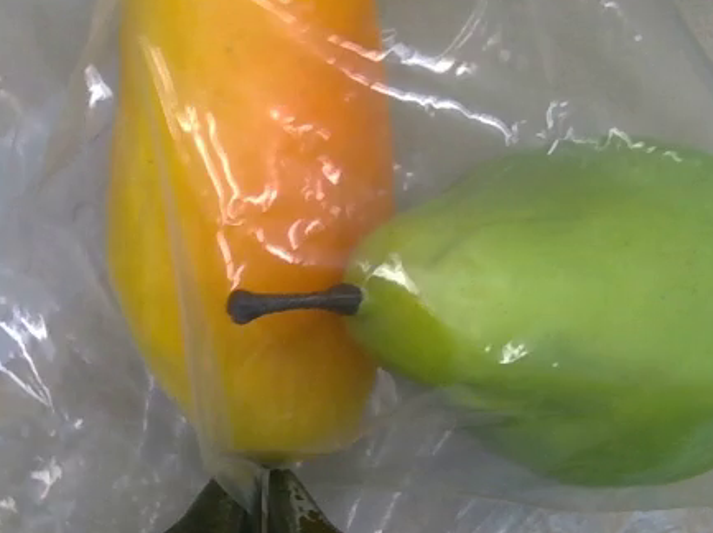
### How far should you strafe to line up with the green pear? Round it.
Right by 2 inches.

### what is distance of the green pear to the camera
Round it.
5 inches.

